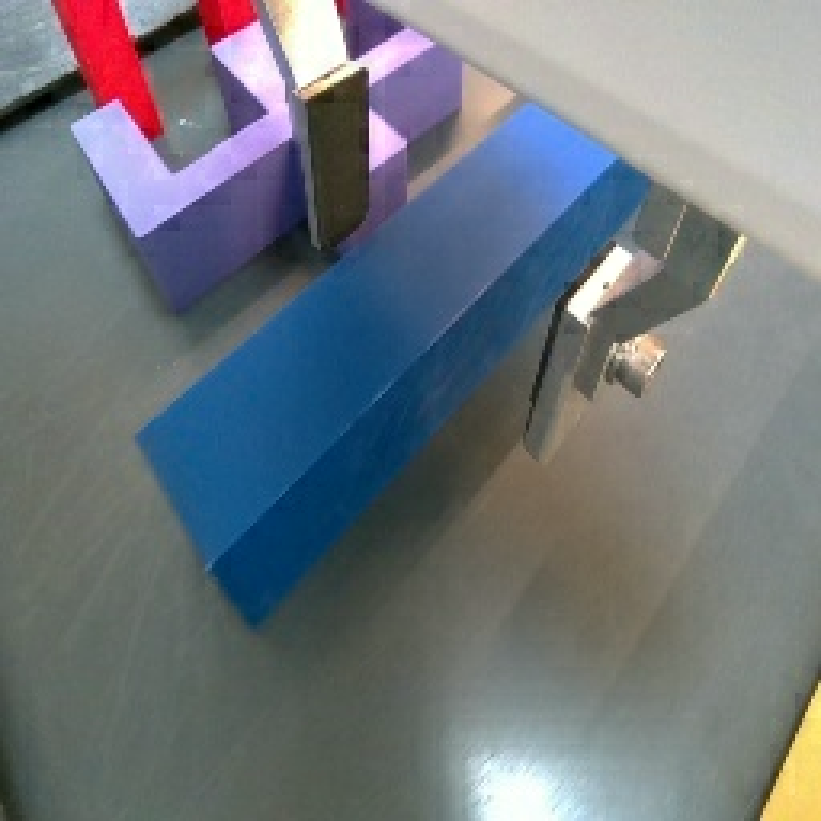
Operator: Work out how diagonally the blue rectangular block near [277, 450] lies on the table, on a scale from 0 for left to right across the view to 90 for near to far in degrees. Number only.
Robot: 43
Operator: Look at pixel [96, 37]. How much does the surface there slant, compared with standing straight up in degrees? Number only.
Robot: 0
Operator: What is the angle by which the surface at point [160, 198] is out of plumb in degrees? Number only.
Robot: 89
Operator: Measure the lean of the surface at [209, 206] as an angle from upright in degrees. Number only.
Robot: 1
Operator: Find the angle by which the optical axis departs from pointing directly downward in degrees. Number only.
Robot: 34
